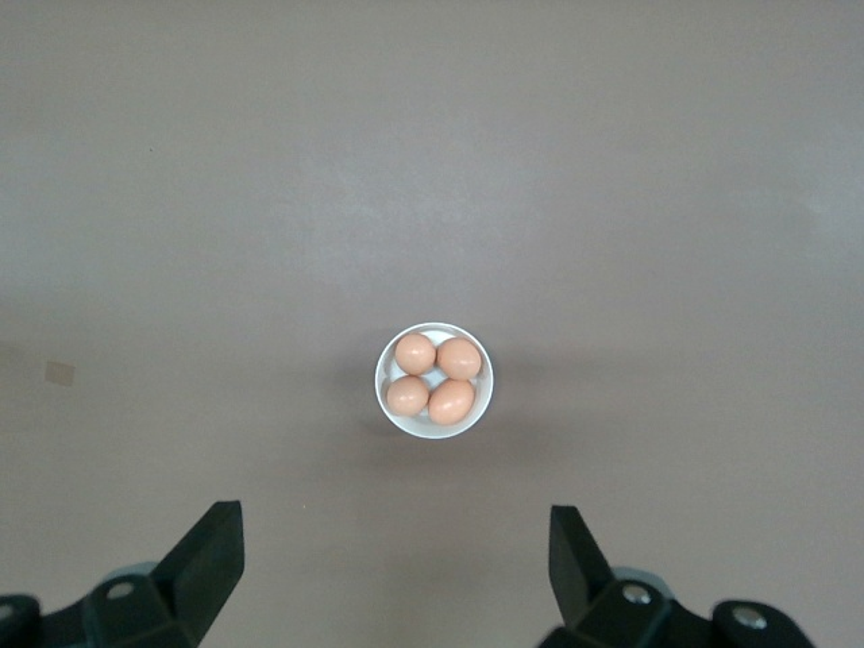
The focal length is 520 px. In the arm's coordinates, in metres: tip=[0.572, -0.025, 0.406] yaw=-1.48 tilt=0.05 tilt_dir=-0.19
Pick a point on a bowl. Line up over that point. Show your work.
Bowl: at (439, 331)
Going straight down, the gripper lands at: (416, 362)
Error right in the image ~ 0.025 m
Error up in the image ~ 0.027 m
Image right, in the arm's axes = (cos(yaw), sin(yaw)) = (cos(-1.48), sin(-1.48)) = (0.091, -0.996)
Image up, in the arm's axes = (-sin(yaw), cos(yaw)) = (0.996, 0.091)
Move = error right * image right + error up * image up = 0.025 * (0.091, -0.996) + 0.027 * (0.996, 0.091) = (0.029, -0.022) m
Goal = tip + move = (0.572, -0.025) + (0.029, -0.022) = (0.601, -0.047) m
Length of the move = sqrt(0.029**2 + (-0.022)**2) = 0.036 m
Lined up to begin with (within 0.02 m)? 0.036 >= 0.02, so no
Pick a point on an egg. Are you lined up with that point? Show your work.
Egg: at (451, 401)
Going straight down, the gripper lands at: (416, 362)
Error right in the image ~ 0.035 m
Error up in the image ~ -0.041 m
Image right, in the arm's axes = (cos(yaw), sin(yaw)) = (cos(-1.48), sin(-1.48)) = (0.091, -0.996)
Image up, in the arm's axes = (-sin(yaw), cos(yaw)) = (0.996, 0.091)
Move = error right * image right + error up * image up = 0.035 * (0.091, -0.996) + (-0.041) * (0.996, 0.091) = (-0.038, -0.039) m
Goal = tip + move = (0.572, -0.025) + (-0.038, -0.039) = (0.534, -0.064) m
Length of the move = sqrt((-0.038)**2 + (-0.039)**2) = 0.054 m
Lined up (within 0.02 m)? 0.054 >= 0.02, so no
